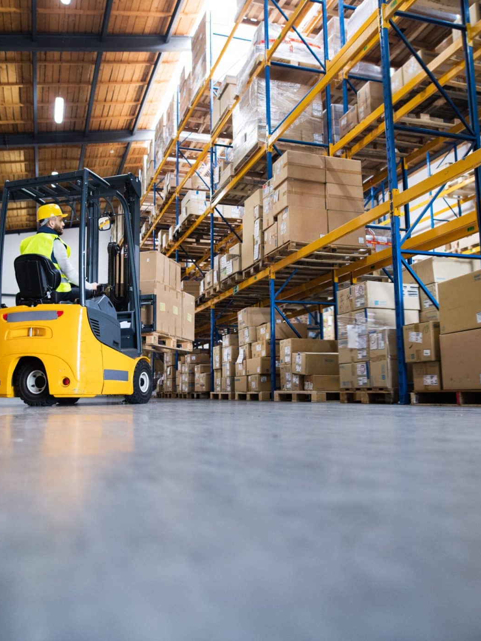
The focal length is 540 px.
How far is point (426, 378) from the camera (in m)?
5.211
